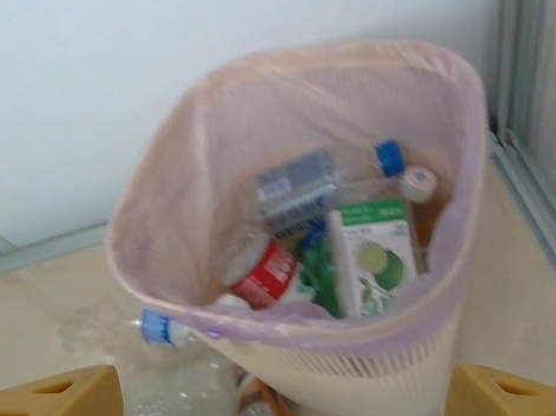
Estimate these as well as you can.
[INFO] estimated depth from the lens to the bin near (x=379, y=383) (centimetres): 32.7
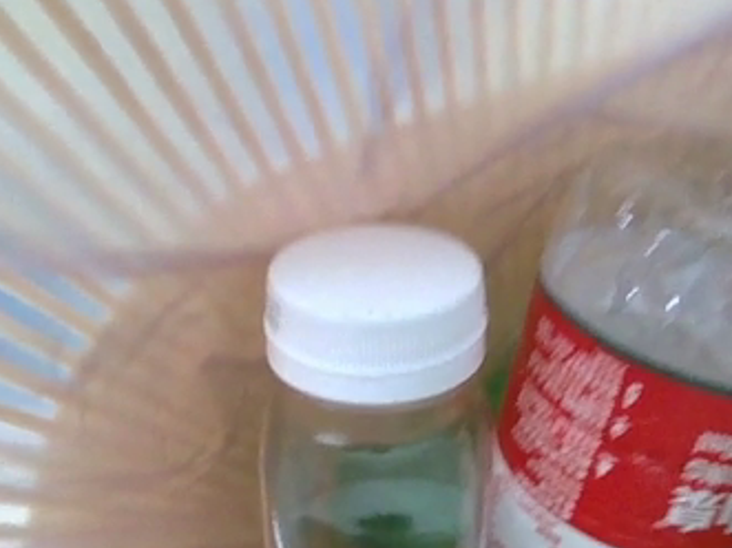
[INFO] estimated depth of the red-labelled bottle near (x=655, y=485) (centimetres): 14.7
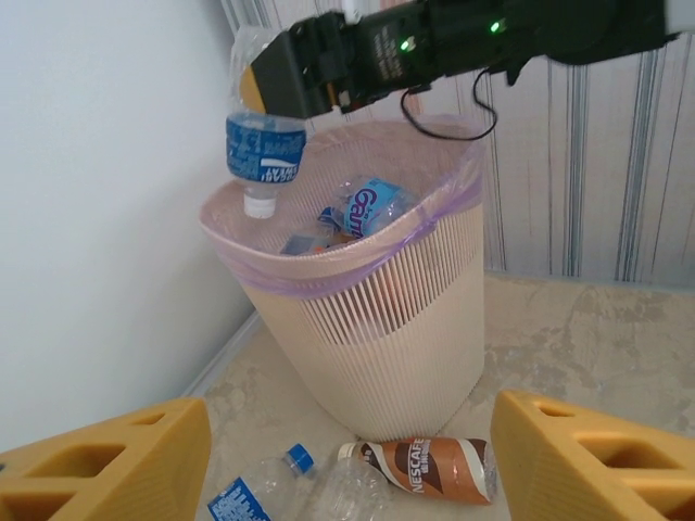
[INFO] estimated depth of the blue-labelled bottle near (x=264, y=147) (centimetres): 35.5
